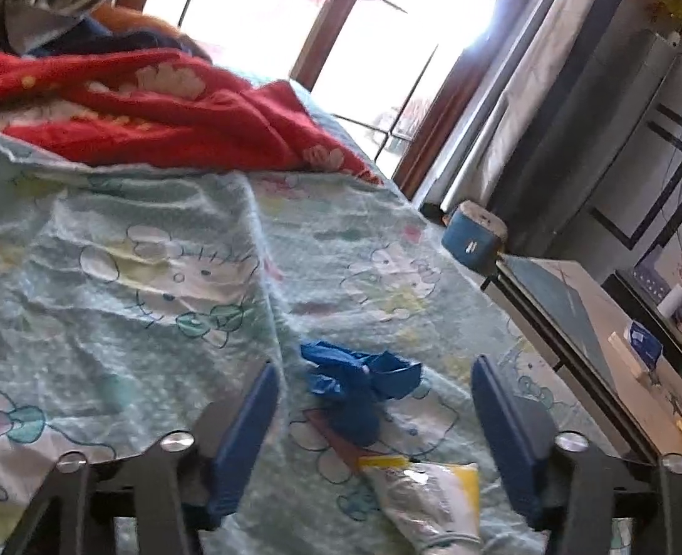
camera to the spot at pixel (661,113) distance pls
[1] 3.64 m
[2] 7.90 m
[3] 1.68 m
3

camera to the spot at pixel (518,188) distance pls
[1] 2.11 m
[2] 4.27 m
1

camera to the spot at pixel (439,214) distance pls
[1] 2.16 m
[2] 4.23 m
1

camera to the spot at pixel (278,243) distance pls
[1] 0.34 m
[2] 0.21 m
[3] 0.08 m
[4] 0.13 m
1

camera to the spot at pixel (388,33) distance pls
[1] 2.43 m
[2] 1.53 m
2

